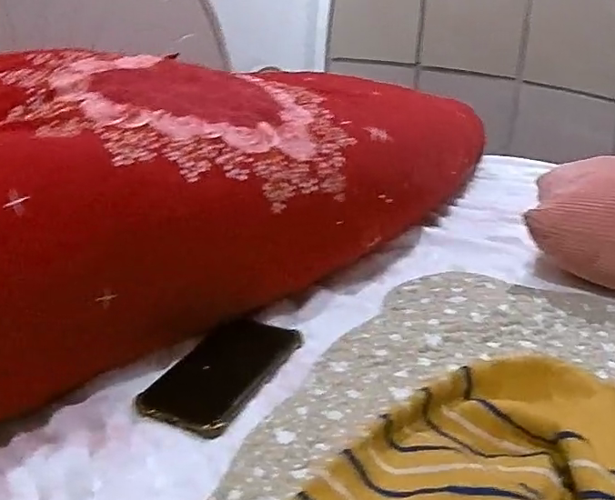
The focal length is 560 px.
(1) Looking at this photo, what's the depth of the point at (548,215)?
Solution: 24.2 in.
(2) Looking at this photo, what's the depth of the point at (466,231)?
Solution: 33.6 in.
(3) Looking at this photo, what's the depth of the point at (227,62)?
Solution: 73.3 in.
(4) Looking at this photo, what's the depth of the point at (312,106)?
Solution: 25.0 in.
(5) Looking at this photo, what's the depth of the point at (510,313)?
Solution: 21.8 in.
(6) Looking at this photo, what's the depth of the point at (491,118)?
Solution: 87.8 in.
